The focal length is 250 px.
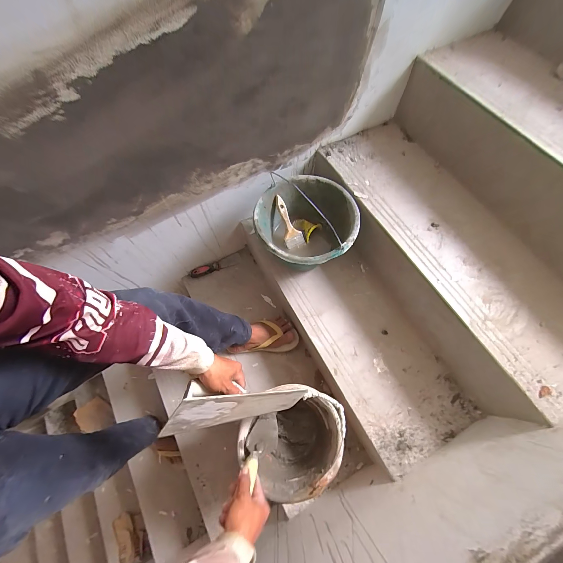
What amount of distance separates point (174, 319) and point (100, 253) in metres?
0.36

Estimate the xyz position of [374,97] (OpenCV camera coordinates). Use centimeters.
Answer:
(25.8, -51.2, 69.3)

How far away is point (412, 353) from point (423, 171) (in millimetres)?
499

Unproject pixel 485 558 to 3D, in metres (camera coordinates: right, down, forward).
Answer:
(0.270, 0.367, 0.330)

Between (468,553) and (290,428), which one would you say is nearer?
(468,553)

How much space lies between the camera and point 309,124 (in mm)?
671

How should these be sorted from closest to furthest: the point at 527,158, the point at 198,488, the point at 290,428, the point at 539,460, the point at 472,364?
1. the point at 539,460
2. the point at 527,158
3. the point at 472,364
4. the point at 290,428
5. the point at 198,488

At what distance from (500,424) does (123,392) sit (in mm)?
1337

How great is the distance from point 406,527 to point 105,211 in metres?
0.88

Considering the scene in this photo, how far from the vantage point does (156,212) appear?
2.115 feet

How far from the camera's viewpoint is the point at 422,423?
0.63 metres

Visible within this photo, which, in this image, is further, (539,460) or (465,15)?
(465,15)

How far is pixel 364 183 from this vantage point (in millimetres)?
696

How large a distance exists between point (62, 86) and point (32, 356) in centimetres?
40.6

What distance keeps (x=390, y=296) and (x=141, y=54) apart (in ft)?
2.44

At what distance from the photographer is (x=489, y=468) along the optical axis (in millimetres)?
468

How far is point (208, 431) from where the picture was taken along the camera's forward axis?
2.987 feet

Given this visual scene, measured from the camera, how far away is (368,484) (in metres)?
0.64

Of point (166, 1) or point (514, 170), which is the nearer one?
point (166, 1)

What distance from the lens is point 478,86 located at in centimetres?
59.8

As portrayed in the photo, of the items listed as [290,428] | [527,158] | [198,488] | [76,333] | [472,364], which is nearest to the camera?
[76,333]

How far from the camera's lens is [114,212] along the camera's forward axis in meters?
0.58

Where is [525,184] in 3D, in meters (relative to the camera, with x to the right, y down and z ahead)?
(0.542, -0.216, 0.553)
